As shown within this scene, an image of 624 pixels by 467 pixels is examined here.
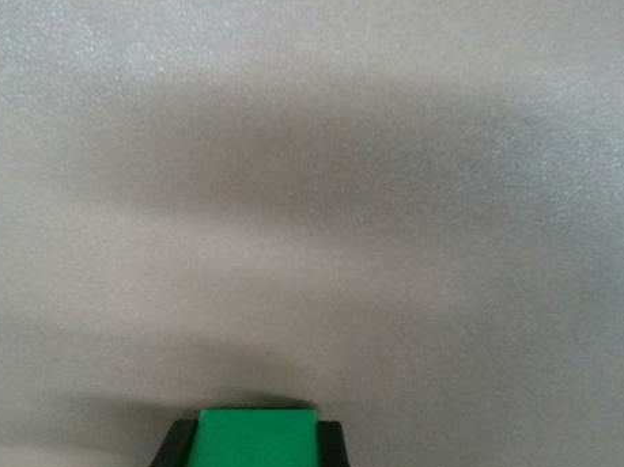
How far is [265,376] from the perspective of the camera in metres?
0.147

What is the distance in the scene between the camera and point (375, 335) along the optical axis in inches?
5.75

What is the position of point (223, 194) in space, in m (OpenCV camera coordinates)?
(-0.023, -0.010, 0.134)

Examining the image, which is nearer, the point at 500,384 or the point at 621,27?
the point at 621,27

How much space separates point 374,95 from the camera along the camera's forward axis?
131 millimetres

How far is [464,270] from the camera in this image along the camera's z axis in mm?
143

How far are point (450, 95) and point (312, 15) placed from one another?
0.038m

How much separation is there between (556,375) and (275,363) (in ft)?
0.269

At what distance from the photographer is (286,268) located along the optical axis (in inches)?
5.50

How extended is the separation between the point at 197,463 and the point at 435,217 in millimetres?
86

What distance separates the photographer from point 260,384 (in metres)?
0.147

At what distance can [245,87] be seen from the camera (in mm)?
129

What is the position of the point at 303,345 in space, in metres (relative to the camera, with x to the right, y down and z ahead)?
(-0.002, 0.031, 0.145)

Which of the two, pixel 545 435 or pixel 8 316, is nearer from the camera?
pixel 8 316

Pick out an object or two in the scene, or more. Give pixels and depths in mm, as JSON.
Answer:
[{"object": "cube", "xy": [254, 450], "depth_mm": 130}]

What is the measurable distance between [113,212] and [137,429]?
2.54 inches

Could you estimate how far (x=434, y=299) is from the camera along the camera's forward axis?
145mm
